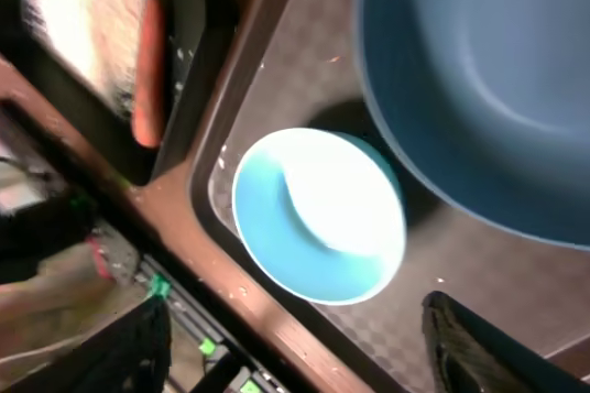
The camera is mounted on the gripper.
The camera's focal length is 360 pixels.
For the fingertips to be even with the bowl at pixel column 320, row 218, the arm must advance 17.1cm.
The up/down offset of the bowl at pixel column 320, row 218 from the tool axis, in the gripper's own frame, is 6.1cm down.
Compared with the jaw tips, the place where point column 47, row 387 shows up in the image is lower.
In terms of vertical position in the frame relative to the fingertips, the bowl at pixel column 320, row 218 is further up.
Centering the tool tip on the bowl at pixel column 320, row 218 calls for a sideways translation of 2.3cm to the right.
